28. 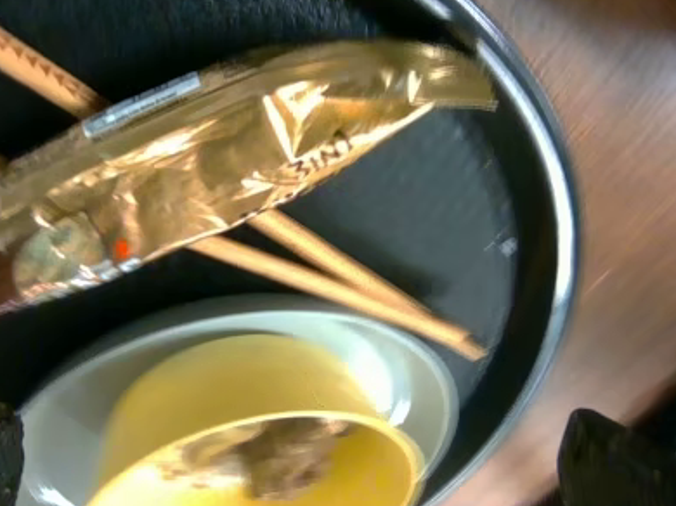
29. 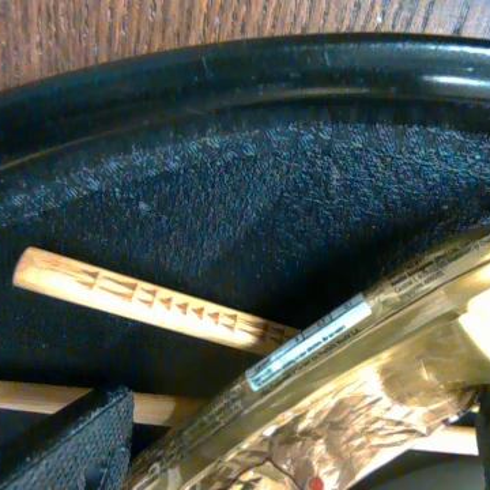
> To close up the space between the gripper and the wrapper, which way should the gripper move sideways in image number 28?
left
